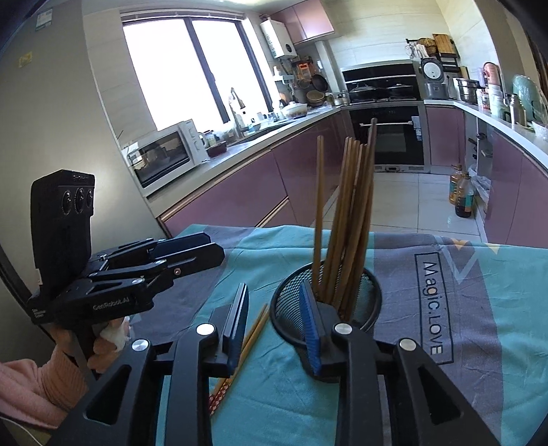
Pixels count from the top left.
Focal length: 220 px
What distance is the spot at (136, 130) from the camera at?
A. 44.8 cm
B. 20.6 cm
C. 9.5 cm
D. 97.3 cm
D
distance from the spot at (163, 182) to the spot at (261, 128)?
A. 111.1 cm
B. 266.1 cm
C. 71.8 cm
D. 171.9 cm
A
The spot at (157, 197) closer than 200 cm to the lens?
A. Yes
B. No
A
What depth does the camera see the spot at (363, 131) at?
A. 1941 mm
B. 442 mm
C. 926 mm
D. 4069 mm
A
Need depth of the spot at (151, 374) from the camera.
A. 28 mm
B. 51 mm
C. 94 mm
B
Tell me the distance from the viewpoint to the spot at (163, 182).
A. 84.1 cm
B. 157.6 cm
A
